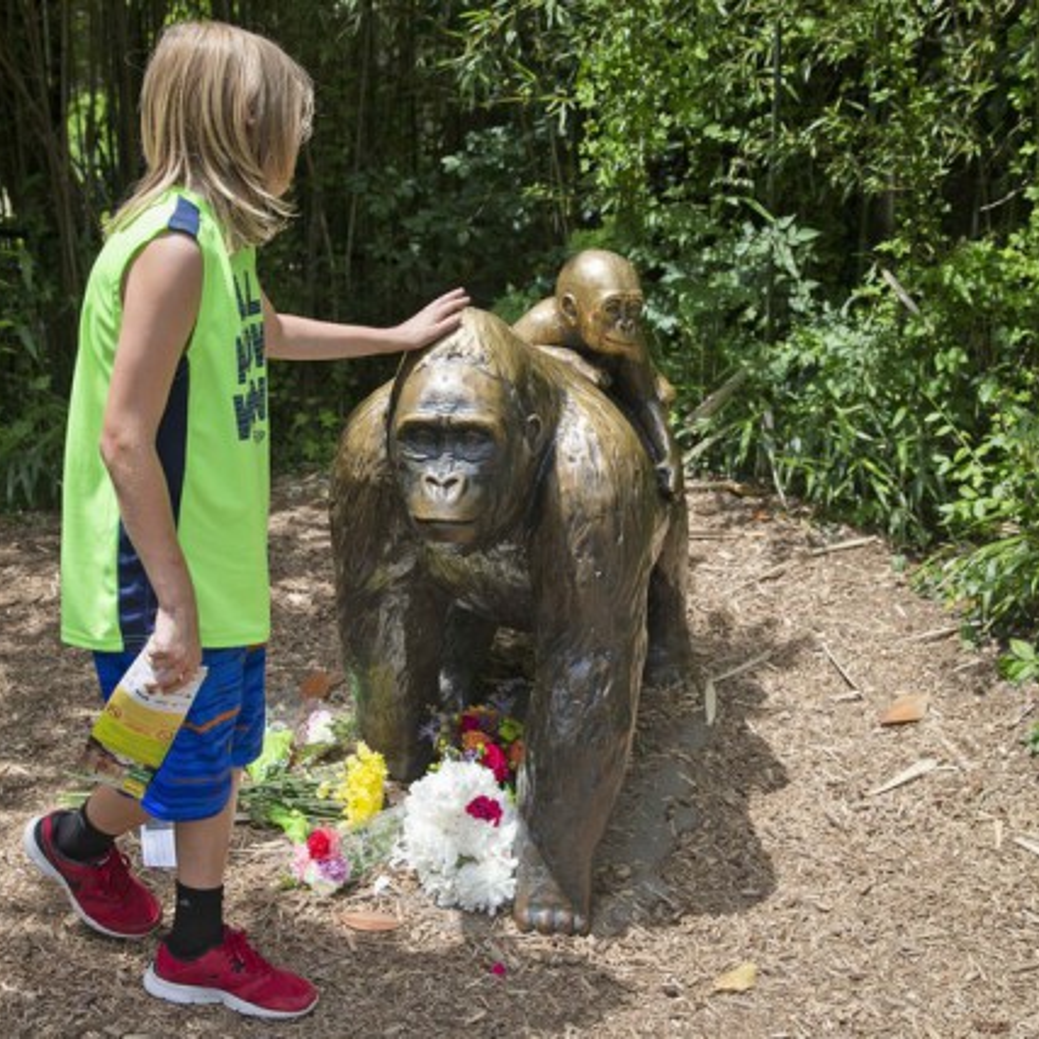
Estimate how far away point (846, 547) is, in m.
4.852
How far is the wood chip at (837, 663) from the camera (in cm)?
412.5
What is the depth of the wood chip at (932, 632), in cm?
427.3
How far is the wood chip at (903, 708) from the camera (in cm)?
389.3
